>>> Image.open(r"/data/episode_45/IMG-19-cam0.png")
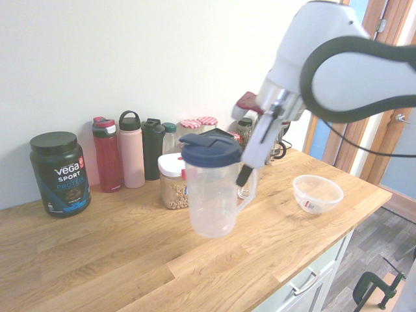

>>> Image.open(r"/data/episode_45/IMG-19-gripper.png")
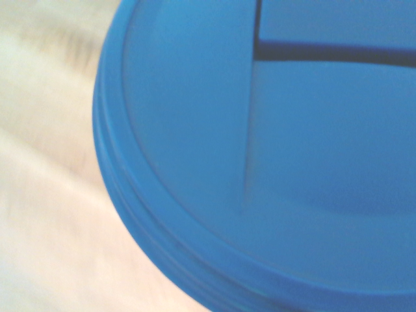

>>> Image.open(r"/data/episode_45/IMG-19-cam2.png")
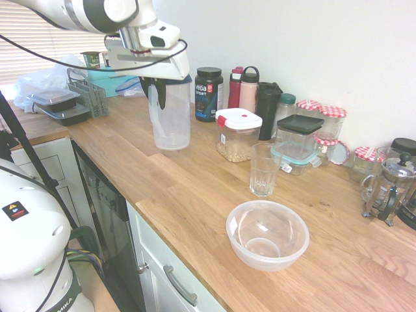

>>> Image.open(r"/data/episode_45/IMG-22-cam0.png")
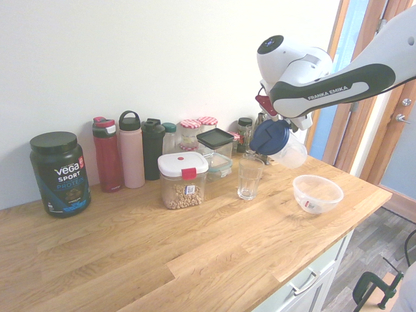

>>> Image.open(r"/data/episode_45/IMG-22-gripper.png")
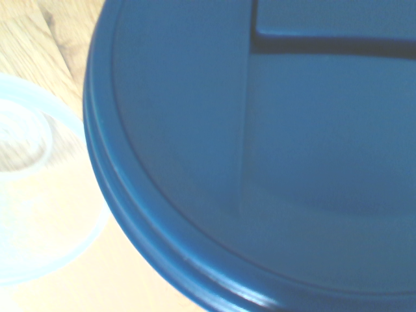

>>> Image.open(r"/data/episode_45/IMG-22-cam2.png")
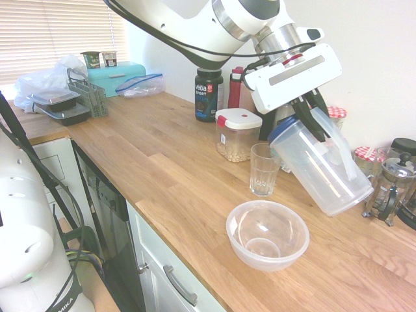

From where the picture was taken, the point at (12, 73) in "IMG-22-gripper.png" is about 12.6 in away.
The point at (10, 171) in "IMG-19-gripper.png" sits 15.7 in from the camera.
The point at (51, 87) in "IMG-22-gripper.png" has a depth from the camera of 13.1 in.
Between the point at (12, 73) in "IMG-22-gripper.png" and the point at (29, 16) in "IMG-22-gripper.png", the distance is 2.0 in.
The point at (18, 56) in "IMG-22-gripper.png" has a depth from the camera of 12.4 in.
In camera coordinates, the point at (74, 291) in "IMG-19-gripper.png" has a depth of 14.4 in.
